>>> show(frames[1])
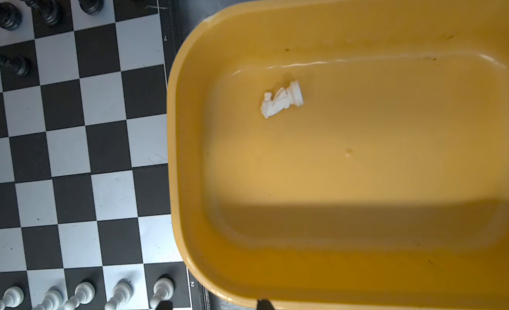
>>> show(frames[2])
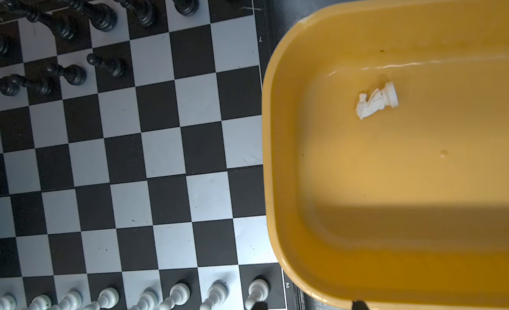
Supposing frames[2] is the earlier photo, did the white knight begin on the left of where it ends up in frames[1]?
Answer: no
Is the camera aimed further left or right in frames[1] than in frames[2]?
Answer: right
